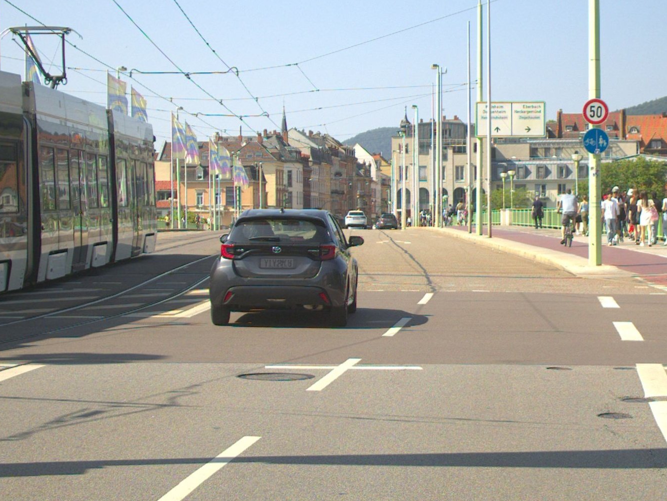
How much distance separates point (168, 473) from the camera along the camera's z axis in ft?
32.6

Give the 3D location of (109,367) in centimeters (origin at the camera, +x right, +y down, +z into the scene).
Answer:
(-207, 108, 1593)

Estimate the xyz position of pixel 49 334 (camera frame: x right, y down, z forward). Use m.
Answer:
(-3.25, 0.96, 19.75)

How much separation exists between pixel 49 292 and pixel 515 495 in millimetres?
19977

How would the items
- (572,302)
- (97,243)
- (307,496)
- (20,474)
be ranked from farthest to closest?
1. (97,243)
2. (572,302)
3. (20,474)
4. (307,496)

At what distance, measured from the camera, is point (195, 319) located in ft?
73.6

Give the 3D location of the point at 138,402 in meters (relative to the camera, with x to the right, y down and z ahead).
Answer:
(-1.52, 1.17, 13.39)

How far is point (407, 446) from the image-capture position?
1119 cm

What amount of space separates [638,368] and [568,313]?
8.02 m

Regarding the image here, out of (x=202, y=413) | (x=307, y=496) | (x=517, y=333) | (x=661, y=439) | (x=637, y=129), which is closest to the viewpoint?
(x=307, y=496)

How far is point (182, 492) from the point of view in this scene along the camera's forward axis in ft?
30.1

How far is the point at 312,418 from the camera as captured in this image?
40.9 feet

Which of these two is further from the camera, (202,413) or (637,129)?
(637,129)

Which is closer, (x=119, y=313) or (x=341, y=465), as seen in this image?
(x=341, y=465)

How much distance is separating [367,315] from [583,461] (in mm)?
12737

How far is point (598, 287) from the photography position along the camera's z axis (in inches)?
1227

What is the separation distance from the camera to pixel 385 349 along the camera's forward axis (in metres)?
18.2

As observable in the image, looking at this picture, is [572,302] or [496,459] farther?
[572,302]

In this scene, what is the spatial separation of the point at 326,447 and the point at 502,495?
2077 mm

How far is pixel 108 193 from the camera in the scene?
116 feet

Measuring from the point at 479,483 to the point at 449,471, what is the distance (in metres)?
0.49

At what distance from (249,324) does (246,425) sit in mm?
9468

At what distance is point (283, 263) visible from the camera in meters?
21.1
